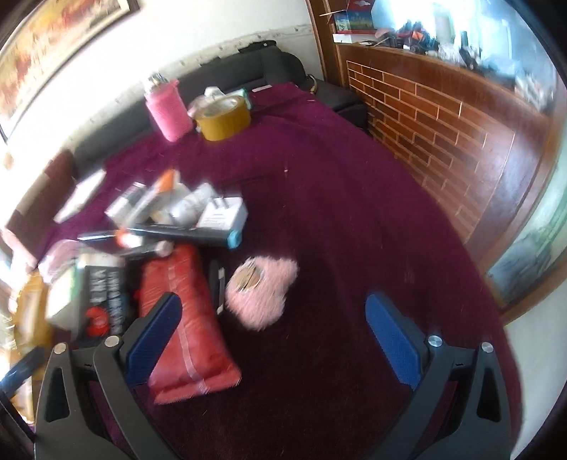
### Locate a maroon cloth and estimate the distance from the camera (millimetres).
(355, 230), 197 mm

